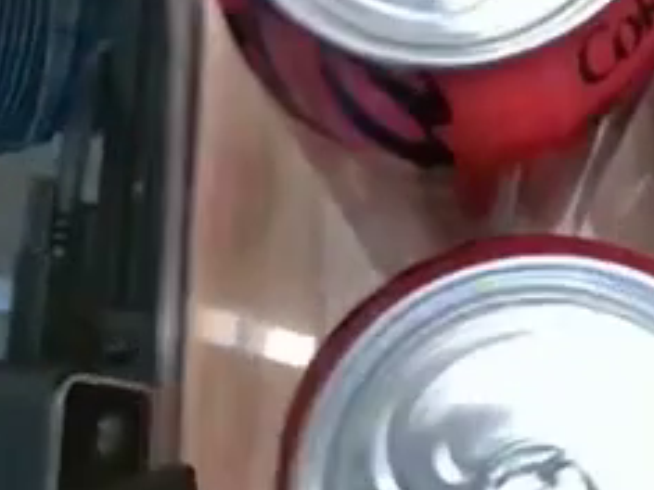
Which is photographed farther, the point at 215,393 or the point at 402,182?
the point at 215,393

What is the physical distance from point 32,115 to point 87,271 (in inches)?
16.55

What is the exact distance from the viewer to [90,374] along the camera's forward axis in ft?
0.63

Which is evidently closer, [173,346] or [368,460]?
[368,460]

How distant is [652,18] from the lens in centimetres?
10.8

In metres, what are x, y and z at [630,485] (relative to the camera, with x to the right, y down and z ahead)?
(0.031, 0.024, 0.087)

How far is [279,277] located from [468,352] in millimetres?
143

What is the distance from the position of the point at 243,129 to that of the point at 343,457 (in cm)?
16.1

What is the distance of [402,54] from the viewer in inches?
3.96

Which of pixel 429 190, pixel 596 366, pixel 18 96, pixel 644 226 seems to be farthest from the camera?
pixel 18 96

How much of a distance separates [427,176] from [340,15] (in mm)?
25

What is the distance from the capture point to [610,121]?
0.12 meters

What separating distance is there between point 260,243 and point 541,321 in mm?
150

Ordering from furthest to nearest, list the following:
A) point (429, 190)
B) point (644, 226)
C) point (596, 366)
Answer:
point (644, 226)
point (429, 190)
point (596, 366)

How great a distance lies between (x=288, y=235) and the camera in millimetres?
236

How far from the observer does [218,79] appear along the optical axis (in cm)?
24.8

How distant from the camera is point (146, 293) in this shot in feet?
0.76

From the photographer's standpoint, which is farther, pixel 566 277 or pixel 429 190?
pixel 429 190

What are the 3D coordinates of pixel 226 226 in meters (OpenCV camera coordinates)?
(-0.025, -0.004, 0.239)

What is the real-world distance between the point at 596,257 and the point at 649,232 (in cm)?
13.5

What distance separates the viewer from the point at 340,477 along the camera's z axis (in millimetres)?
93

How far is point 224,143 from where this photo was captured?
0.801 feet

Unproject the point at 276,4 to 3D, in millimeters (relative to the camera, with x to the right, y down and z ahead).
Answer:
(-5, -26, 105)
